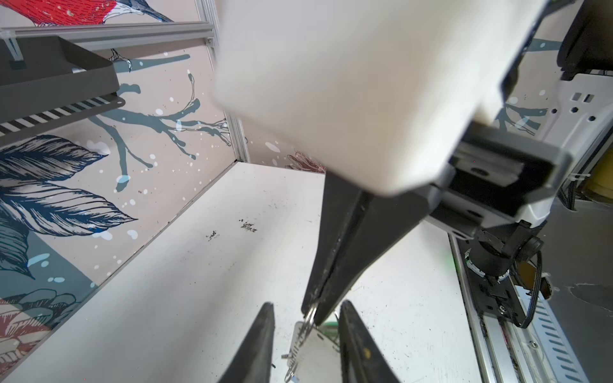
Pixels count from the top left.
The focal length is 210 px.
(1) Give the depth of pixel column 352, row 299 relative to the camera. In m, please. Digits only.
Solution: 0.411
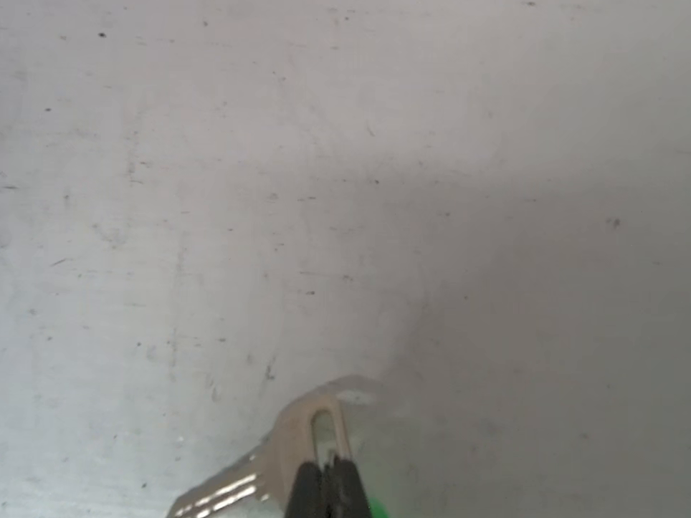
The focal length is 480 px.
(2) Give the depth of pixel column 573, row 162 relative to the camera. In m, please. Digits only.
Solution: 0.138
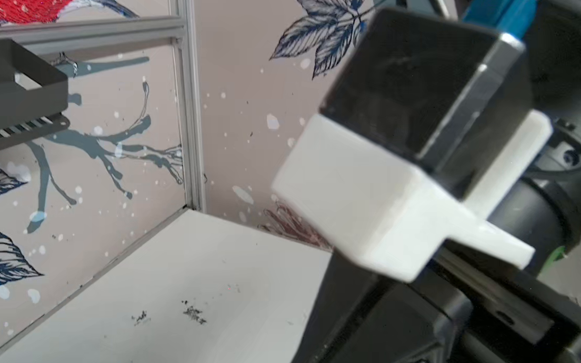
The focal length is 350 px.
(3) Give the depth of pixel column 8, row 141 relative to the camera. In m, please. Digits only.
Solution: 0.358
